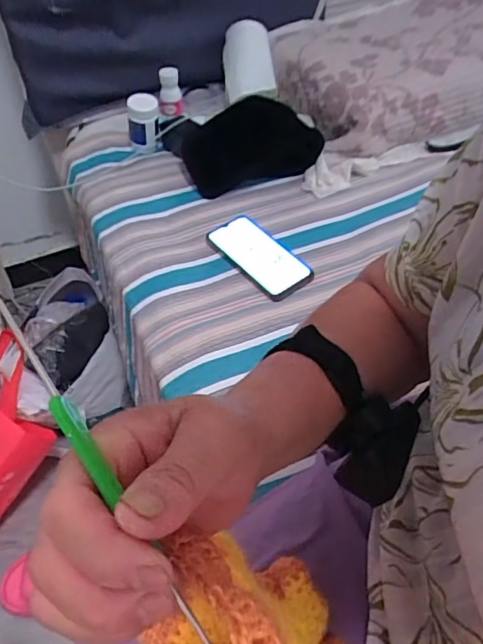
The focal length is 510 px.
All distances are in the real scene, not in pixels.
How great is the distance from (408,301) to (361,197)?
587mm

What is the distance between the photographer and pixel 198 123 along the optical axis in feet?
3.184

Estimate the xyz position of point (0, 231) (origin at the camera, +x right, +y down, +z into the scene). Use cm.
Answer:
(-64.7, -24.3, 137.0)

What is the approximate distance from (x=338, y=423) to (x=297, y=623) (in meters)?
0.118

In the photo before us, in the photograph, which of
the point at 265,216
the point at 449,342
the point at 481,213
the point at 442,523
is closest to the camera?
the point at 481,213

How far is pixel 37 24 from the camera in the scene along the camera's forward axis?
106.2 cm

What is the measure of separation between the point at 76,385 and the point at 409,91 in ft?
2.730

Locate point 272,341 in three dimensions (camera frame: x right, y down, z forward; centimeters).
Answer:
(4.0, 2.5, 66.1)

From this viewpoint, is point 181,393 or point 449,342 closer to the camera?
point 449,342

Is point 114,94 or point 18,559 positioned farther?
point 114,94

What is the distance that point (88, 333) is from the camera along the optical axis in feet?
3.271

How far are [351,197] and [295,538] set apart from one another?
64.9cm

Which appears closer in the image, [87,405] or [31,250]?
[87,405]

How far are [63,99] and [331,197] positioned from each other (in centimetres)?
59.8

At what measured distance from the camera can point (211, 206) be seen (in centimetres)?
85.2

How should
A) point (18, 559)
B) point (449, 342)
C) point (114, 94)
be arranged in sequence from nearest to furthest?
point (449, 342)
point (18, 559)
point (114, 94)

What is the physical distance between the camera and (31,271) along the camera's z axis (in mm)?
1447

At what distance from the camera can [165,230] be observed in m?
0.811

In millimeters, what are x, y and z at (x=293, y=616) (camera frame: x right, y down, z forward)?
(31, 176, 304)

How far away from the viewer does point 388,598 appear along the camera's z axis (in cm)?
36.9

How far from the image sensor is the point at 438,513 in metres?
0.358

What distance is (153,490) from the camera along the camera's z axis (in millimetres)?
168

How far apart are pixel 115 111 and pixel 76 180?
0.255m
